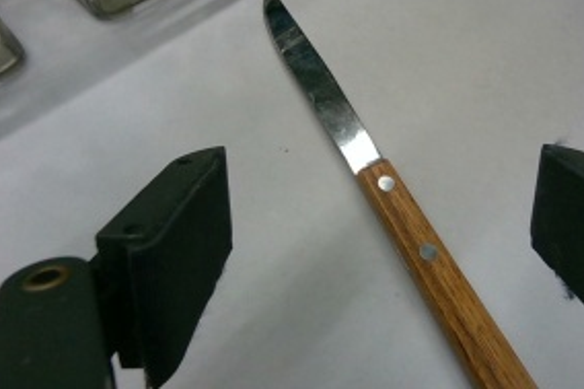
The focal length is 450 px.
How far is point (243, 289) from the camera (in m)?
0.144
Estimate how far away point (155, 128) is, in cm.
17.1
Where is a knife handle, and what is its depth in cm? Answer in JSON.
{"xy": [494, 367], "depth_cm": 13.0}
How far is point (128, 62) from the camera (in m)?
0.185
